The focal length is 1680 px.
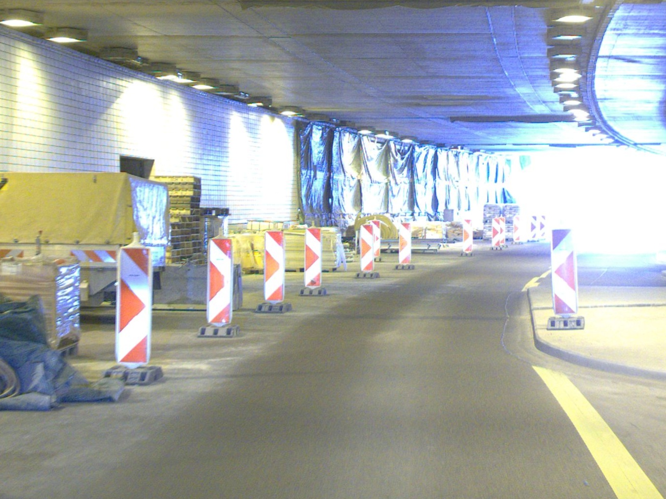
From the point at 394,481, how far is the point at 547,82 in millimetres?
30504

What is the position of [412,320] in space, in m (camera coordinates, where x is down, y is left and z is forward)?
(0.97, -1.10, 23.23)

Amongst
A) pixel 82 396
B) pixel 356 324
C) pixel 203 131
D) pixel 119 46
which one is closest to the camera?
pixel 82 396

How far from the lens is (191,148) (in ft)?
127

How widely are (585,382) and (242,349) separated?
4.58 m

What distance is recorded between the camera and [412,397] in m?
13.9

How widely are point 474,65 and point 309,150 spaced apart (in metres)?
18.5

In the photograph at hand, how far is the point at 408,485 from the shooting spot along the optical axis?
9513mm

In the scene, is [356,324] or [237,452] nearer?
[237,452]

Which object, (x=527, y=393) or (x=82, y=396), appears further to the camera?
(x=527, y=393)

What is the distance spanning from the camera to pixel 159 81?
1417 inches

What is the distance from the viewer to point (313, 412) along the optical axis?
12.8m

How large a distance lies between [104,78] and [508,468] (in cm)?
2274

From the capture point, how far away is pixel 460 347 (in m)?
18.9

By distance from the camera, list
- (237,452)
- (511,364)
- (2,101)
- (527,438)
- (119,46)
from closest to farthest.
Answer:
(237,452), (527,438), (511,364), (2,101), (119,46)

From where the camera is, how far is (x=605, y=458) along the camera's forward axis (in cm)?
1045

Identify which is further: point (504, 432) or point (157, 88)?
point (157, 88)

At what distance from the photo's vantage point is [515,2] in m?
23.4

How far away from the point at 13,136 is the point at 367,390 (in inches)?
526

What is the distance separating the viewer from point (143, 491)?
9158 millimetres

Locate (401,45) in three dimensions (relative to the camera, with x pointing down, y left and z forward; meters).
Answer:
(-3.61, -1.21, 29.94)

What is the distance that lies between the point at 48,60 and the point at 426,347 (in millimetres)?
11736

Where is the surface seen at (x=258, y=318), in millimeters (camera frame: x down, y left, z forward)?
(949, 1024, 23136)
